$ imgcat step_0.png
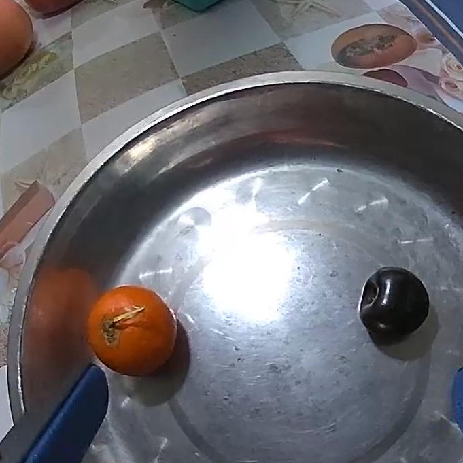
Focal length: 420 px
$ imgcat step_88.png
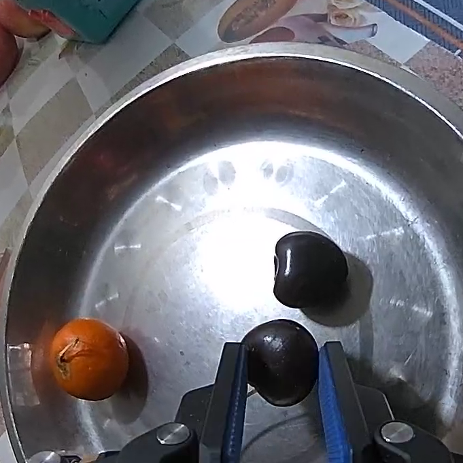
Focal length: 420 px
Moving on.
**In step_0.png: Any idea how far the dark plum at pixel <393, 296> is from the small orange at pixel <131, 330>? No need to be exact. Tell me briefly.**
About 98 millimeters, straight-line.

